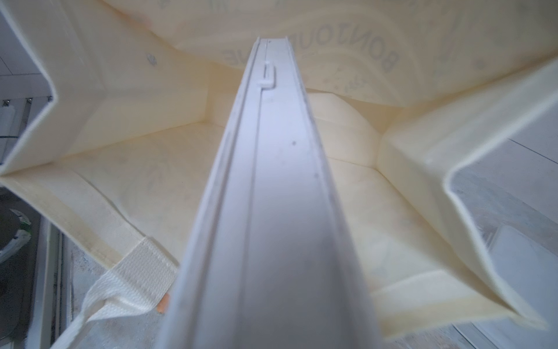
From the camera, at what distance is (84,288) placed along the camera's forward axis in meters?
0.196

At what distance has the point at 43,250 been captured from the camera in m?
0.211

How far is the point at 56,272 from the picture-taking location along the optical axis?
204 millimetres

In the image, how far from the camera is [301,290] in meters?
0.031

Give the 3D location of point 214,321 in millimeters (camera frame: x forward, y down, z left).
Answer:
(33, 22, 9)

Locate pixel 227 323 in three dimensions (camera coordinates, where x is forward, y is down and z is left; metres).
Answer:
(0.033, 0.022, 0.007)

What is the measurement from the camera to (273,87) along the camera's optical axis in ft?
0.192

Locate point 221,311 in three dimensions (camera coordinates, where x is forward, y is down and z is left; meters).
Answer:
(0.032, 0.019, 0.008)

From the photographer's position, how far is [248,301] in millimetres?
27

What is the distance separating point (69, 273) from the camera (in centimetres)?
20.3

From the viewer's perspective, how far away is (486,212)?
35.1 centimetres

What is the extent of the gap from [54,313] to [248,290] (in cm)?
27.2

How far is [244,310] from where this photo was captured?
33 mm
